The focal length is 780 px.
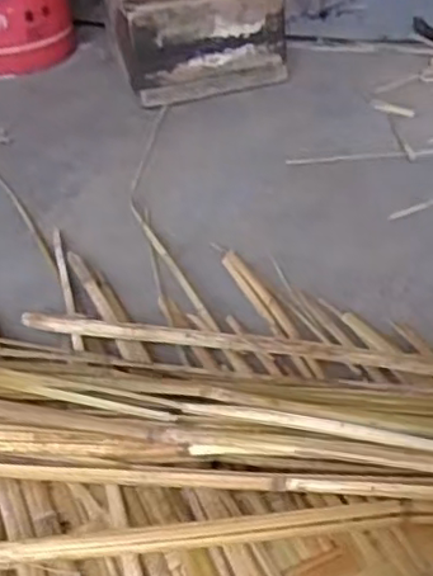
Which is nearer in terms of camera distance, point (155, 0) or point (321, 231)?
point (321, 231)

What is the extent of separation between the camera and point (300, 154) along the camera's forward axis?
1.155 metres

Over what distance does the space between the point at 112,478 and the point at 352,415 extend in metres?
0.192

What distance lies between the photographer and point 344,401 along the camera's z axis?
61.8 centimetres

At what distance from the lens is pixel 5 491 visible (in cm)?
60.7

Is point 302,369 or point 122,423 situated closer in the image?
point 122,423

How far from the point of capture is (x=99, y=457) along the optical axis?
0.605 m

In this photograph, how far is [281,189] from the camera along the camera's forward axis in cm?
107.3

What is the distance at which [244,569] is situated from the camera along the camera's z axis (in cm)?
52.2

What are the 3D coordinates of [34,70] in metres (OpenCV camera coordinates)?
(-0.349, -0.416, 1.597)

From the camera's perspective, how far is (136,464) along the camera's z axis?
1.973ft

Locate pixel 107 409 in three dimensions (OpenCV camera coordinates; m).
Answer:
(-0.089, 0.099, 0.631)

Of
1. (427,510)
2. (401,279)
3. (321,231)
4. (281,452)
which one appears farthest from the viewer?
(321,231)

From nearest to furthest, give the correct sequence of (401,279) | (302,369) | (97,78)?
1. (302,369)
2. (401,279)
3. (97,78)

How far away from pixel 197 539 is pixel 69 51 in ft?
4.328

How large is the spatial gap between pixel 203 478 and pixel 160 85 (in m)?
0.906

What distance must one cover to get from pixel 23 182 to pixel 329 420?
0.721m

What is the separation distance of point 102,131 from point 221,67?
23.4 centimetres

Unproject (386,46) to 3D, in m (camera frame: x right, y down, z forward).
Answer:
(0.319, -0.447, 1.498)

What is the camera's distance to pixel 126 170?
45.42 inches

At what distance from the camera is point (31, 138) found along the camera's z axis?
1.271 m

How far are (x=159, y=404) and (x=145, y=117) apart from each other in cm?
80.6

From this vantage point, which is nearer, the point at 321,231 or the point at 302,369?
the point at 302,369
